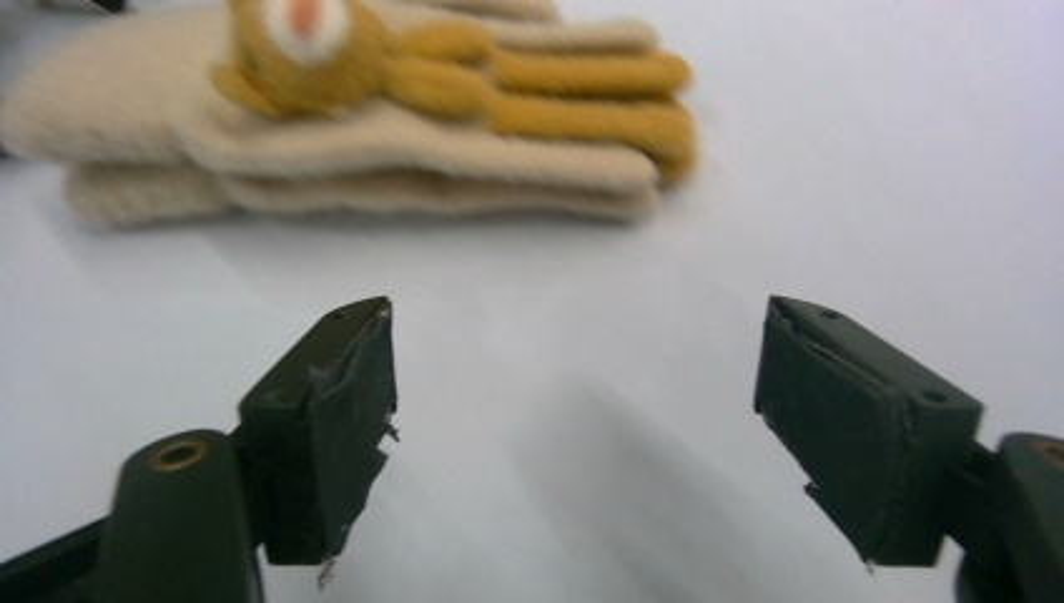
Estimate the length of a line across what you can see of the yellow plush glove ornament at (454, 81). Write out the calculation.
Physical size ≈ 13.2 cm
Endpoints: (234, 46), (692, 120)
Size in the image = √((692 - 234)² + (120 - 46)²) = 464 px
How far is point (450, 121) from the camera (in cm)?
15.6
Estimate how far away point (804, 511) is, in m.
0.130
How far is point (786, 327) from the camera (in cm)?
9.0
